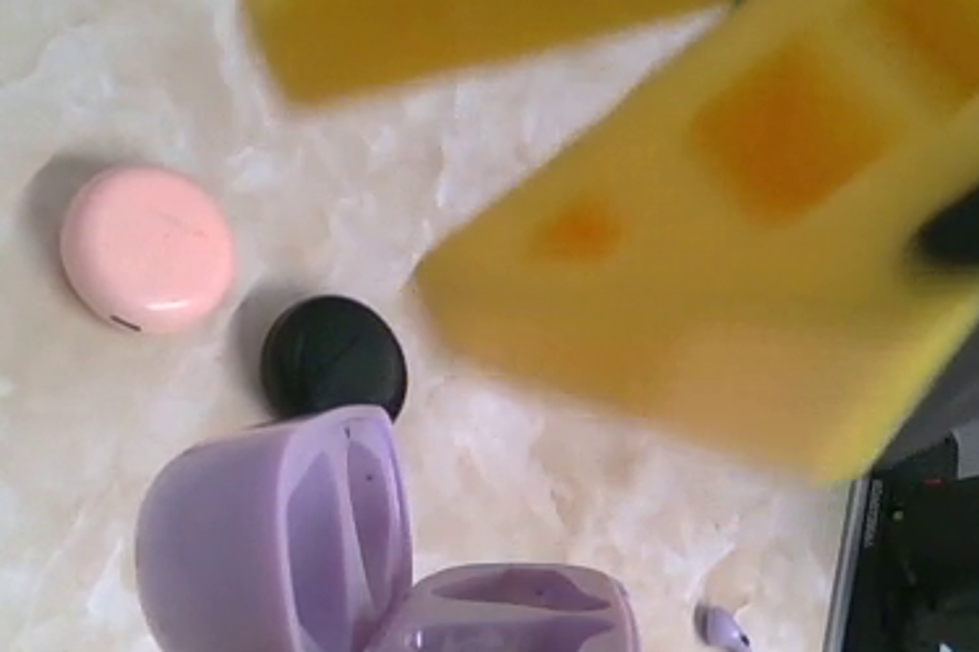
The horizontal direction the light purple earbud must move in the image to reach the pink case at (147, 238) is left.
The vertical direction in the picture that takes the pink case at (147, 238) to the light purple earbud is down.
